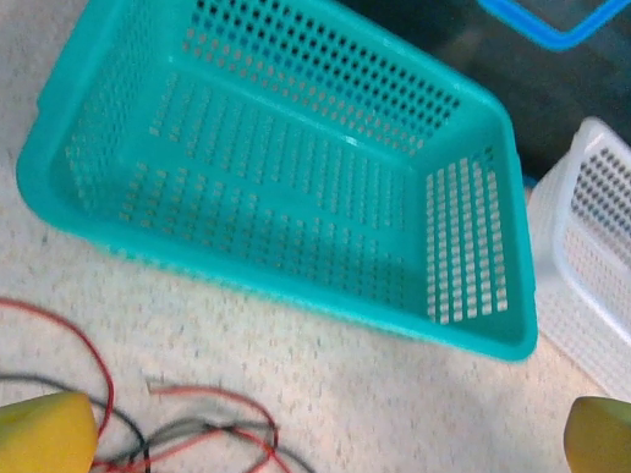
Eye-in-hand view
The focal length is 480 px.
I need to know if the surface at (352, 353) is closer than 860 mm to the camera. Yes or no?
Yes.
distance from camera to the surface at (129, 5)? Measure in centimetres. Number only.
30.2
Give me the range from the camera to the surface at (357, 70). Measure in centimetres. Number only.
42.8
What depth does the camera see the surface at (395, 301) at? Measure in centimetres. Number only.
43.2
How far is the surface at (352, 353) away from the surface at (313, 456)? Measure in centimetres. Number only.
8.7
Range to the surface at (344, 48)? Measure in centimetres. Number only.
41.2
